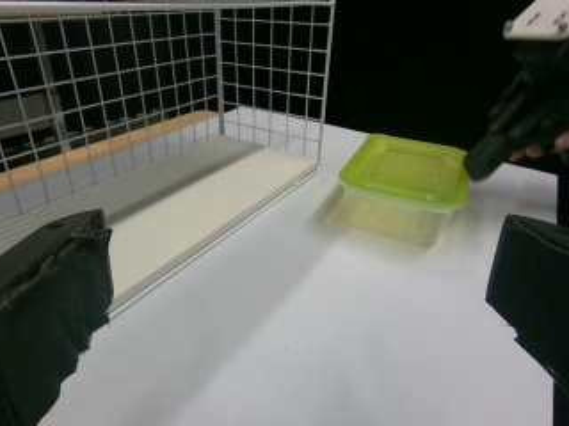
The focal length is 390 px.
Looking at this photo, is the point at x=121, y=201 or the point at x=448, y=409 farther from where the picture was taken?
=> the point at x=121, y=201
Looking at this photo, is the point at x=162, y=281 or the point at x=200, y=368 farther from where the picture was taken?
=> the point at x=162, y=281
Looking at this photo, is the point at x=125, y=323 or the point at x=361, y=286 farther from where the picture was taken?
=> the point at x=361, y=286
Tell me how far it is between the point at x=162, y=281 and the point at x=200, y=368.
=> 3.3 inches
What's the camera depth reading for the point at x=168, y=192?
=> 15.2 inches
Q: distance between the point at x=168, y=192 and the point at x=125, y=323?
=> 6.5 inches
